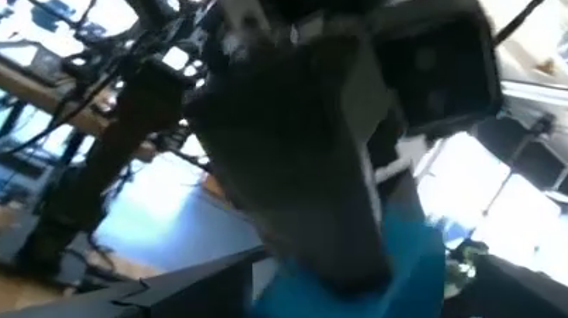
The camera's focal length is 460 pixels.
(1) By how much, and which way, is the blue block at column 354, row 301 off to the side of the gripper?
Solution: 0.4 centimeters to the left.
